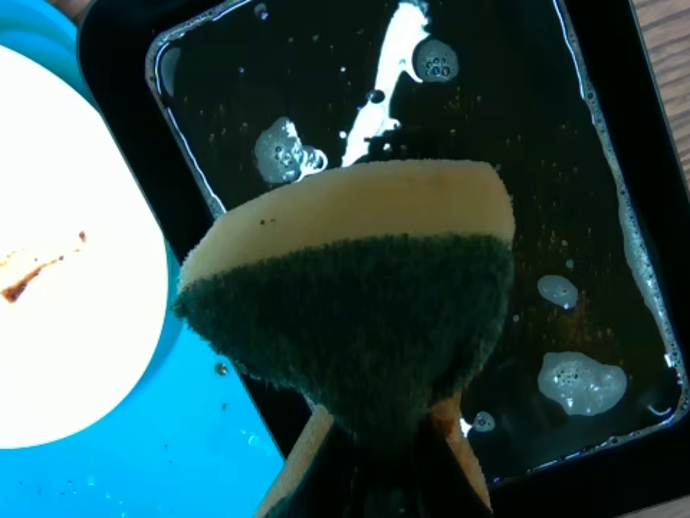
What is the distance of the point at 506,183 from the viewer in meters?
0.202

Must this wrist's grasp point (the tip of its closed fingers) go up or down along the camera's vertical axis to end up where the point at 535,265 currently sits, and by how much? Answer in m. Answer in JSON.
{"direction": "up", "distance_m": 0.031}

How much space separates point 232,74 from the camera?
8.10 inches

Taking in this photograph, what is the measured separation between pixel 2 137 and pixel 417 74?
0.618 ft

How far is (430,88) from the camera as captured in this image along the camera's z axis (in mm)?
197

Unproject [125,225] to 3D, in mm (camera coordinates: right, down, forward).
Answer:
(-100, -16, 223)

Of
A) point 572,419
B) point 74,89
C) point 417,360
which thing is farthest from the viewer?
point 572,419

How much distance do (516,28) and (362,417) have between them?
18.1 centimetres

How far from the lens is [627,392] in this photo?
0.705ft

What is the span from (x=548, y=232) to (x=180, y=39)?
7.17 inches

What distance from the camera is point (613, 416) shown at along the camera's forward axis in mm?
218

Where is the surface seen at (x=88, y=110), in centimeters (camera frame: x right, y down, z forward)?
(-10.5, -6.1, 19.9)

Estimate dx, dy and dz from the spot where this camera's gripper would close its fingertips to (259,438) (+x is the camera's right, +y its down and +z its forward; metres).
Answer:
(-0.051, 0.058, 0.151)

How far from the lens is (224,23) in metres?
0.201

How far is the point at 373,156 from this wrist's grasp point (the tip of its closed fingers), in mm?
137

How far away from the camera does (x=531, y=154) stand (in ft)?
0.649

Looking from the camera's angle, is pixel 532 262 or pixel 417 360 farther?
pixel 532 262

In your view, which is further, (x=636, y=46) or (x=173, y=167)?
(x=173, y=167)

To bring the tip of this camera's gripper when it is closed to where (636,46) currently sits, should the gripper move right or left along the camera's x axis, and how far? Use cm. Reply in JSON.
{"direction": "right", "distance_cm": 9.3}

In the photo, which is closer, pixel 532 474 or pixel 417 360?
pixel 417 360

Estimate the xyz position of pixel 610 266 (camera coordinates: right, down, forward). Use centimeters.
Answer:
(12.2, 0.4, 20.4)

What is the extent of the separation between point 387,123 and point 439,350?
0.153 metres

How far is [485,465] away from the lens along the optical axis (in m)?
0.233

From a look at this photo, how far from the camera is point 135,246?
0.224m

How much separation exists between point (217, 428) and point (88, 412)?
0.198 ft

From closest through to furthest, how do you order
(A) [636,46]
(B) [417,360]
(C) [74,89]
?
(B) [417,360] < (A) [636,46] < (C) [74,89]

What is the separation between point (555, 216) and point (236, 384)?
175 mm
